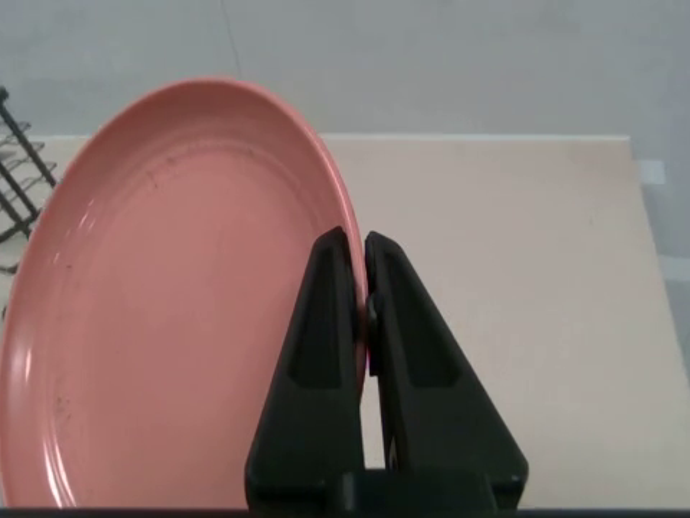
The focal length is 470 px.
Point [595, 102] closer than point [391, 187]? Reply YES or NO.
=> NO
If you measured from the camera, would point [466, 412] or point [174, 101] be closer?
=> Going with point [466, 412].
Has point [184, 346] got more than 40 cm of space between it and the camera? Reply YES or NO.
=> NO
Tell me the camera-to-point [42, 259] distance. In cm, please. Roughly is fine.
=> It's roughly 17 cm from the lens.
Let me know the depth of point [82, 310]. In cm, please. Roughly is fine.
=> About 17 cm.
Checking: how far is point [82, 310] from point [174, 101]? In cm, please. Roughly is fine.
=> Around 9 cm.
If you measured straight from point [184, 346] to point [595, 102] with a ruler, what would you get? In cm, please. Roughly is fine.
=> roughly 70 cm
